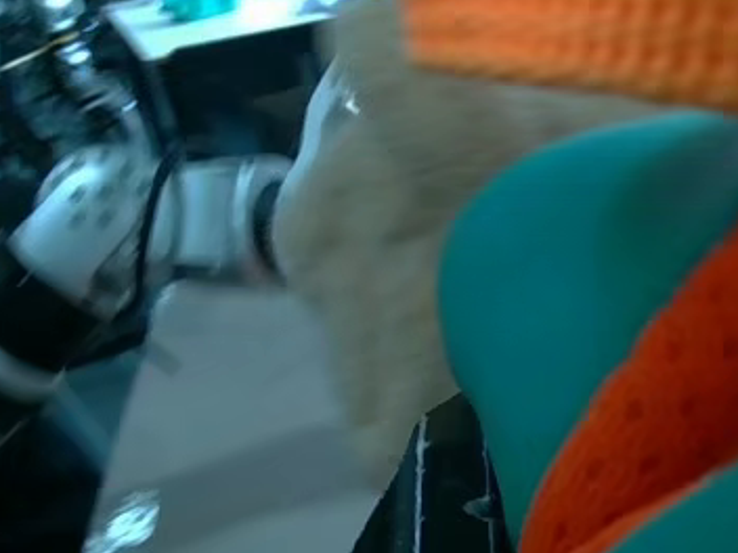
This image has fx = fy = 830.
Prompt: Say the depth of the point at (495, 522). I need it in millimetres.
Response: about 66mm

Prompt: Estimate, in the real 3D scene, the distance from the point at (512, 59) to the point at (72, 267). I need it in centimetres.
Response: about 36.7cm

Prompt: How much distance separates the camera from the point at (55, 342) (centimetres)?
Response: about 40.9cm

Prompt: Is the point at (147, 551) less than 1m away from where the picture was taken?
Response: yep

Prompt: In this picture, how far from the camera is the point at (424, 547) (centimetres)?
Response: about 6.4cm

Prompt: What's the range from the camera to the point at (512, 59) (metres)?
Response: about 0.051m

